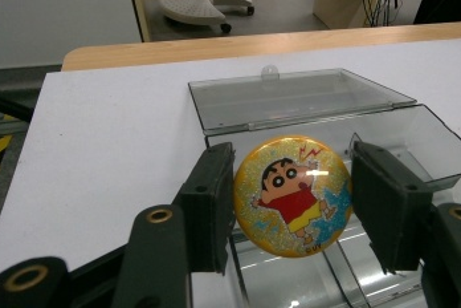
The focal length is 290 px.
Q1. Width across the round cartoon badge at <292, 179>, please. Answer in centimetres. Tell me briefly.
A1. About 3.7 centimetres across.

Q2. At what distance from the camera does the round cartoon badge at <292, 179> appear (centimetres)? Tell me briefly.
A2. That's 9.1 centimetres.

